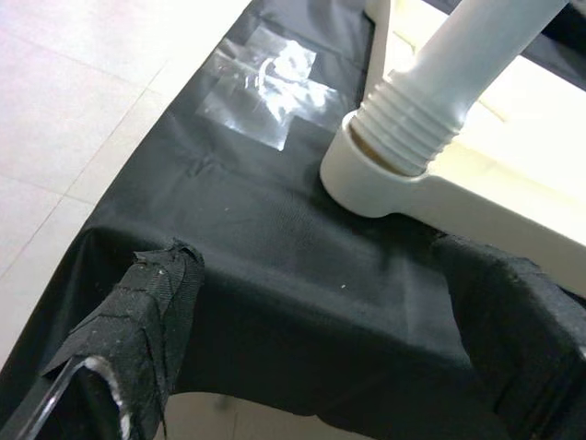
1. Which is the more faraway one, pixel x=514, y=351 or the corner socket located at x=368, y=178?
the corner socket located at x=368, y=178
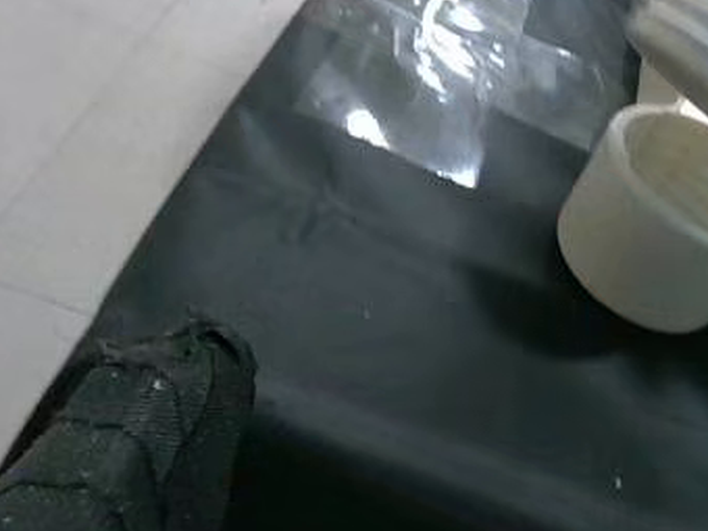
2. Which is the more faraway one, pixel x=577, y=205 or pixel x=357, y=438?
pixel x=577, y=205
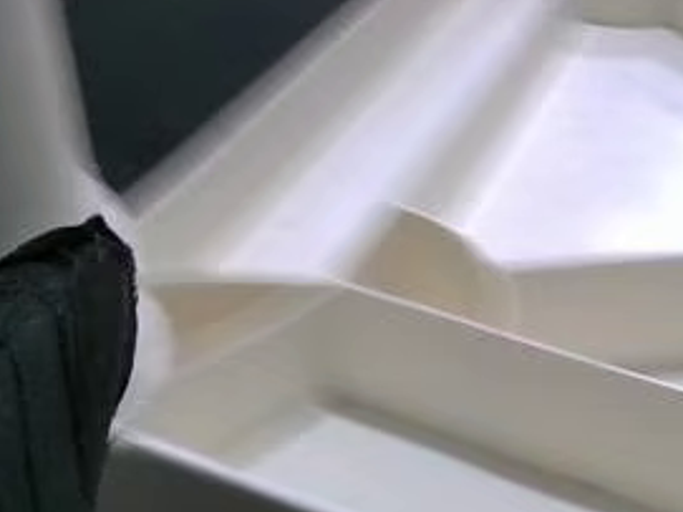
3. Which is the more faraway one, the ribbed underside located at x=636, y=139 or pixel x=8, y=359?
the ribbed underside located at x=636, y=139
